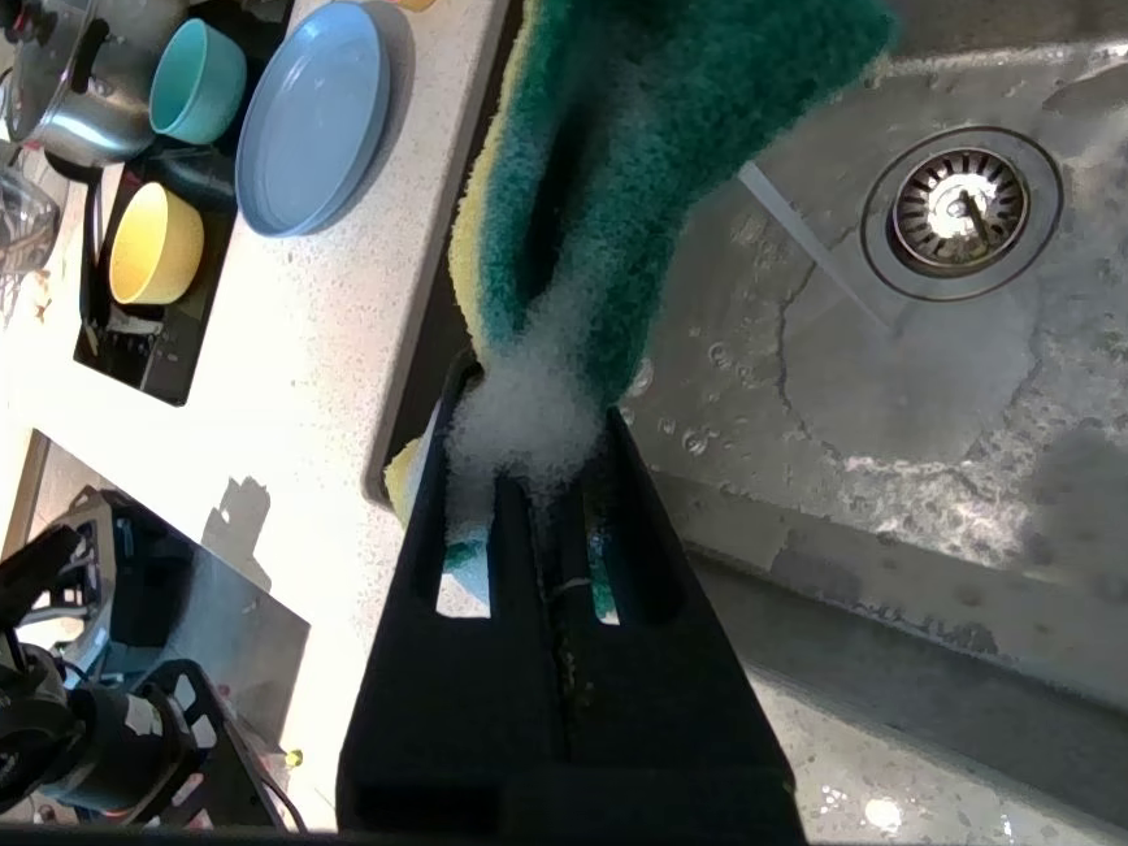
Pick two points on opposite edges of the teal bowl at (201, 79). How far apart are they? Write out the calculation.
True size ≈ 10.8 cm
Edges: (180, 139), (218, 31)
Size in the image = √((218 − 180)² + (139 − 31)²) = 114 px
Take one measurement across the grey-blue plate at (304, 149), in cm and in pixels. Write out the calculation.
True size ≈ 19.9 cm
Edges: (276, 235), (354, 3)
Size in the image = √((354 − 276)² + (235 − 3)²) = 245 px
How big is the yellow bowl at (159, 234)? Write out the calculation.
True size ≈ 10.8 cm
Edges: (146, 303), (169, 191)
Size in the image = √((169 − 146)² + (303 − 191)²) = 114 px
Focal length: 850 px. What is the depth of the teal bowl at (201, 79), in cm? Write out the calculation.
Depth = focal length × true size / size in the image = 850 × 10.8 / 114 = 80.5 cm
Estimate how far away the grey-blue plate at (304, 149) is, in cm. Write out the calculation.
Depth = focal length × true size / size in the image = 850 × 19.9 / 245 = 69.0 cm
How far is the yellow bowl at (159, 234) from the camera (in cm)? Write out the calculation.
Depth = focal length × true size / size in the image = 850 × 10.8 / 114 = 80.5 cm
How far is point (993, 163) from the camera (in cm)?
52.6
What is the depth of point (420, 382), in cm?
59.7
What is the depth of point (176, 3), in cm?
91.9
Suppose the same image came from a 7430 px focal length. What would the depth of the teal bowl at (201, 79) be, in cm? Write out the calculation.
Depth = focal length × true size / size in the image = 7430 × 10.8 / 114 = 703.9 cm
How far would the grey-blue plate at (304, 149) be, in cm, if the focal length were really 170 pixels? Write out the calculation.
Depth = focal length × true size / size in the image = 170 × 19.9 / 245 = 13.8 cm
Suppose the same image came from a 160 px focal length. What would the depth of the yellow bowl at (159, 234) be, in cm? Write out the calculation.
Depth = focal length × true size / size in the image = 160 × 10.8 / 114 = 15.2 cm
